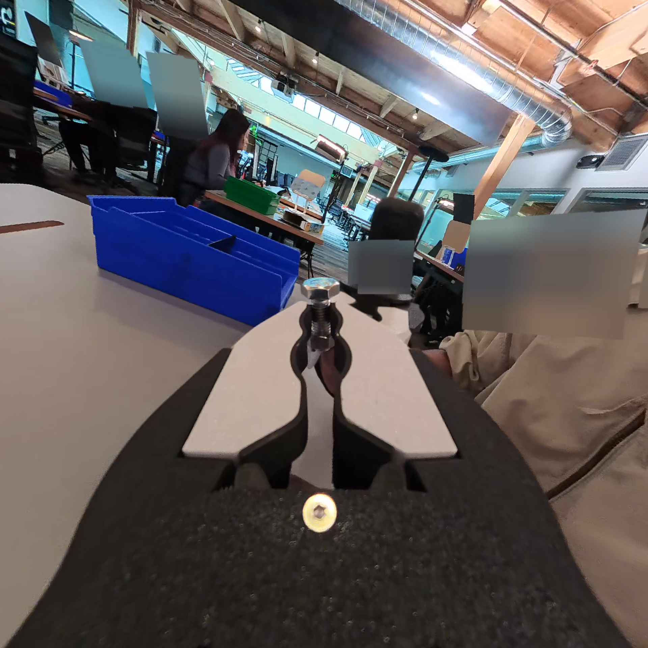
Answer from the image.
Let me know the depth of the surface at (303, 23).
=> 121.5 inches
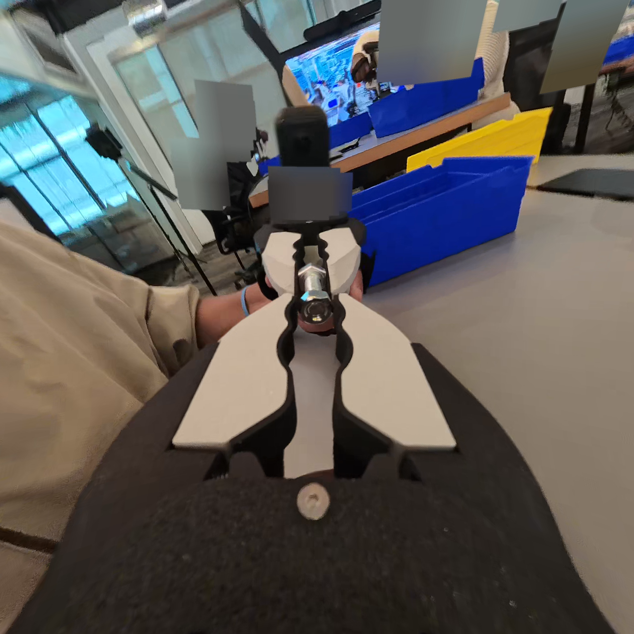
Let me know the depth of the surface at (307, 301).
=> 5.3 inches
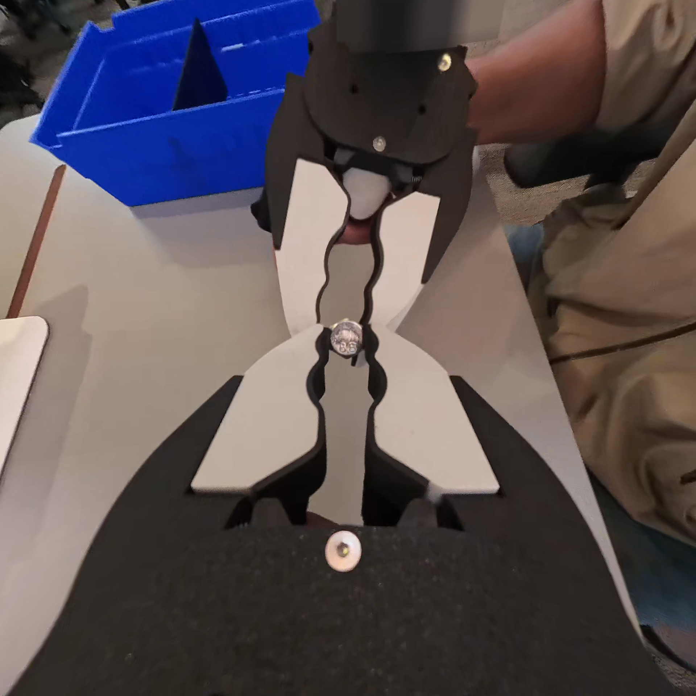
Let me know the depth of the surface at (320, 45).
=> 4.7 inches
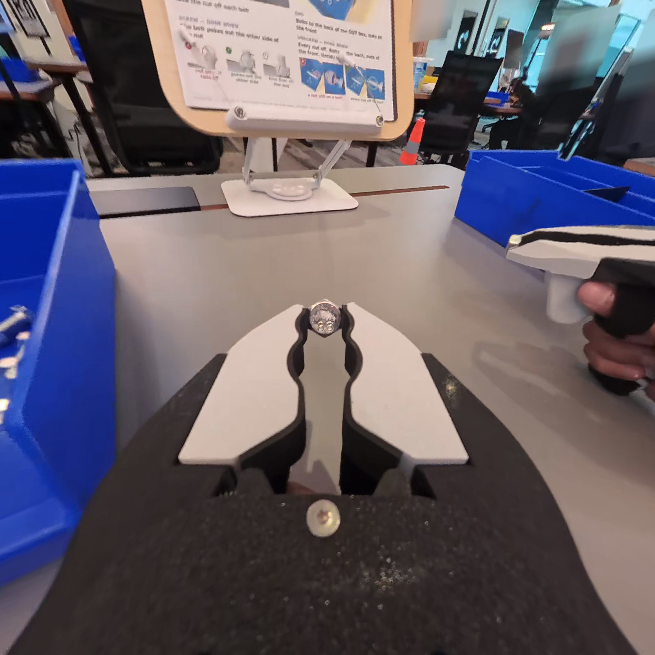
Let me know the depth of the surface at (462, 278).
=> 13.9 inches
